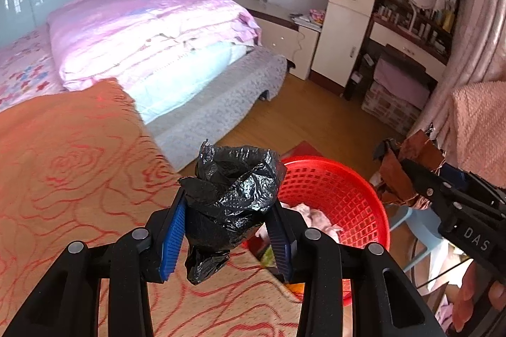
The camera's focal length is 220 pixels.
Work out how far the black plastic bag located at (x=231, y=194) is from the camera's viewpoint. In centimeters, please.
Maybe 8.9 cm.
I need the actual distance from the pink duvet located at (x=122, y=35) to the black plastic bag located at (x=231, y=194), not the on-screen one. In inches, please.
Somewhere around 26.2 in.
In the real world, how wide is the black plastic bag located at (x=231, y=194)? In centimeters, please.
It's about 3.9 cm across.
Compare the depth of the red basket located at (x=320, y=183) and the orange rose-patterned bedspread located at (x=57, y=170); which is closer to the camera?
the orange rose-patterned bedspread
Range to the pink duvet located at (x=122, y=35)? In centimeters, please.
56.6 cm.
